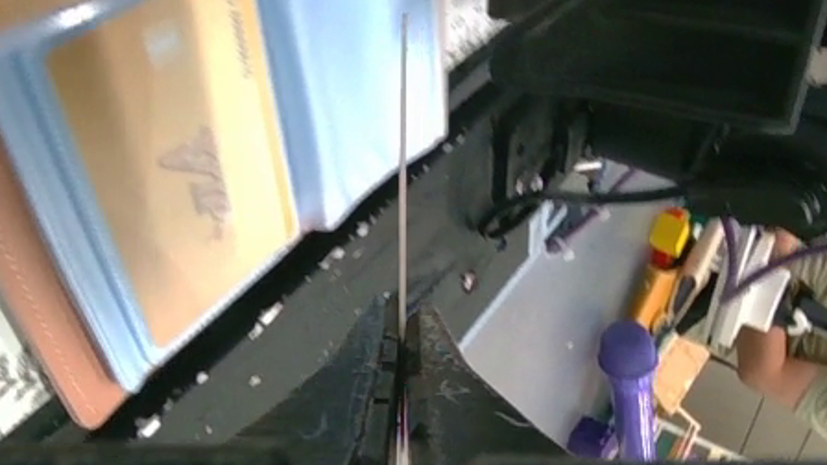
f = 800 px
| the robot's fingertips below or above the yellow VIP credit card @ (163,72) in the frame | below |
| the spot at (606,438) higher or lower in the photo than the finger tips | lower |
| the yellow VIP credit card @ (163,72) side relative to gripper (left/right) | left |
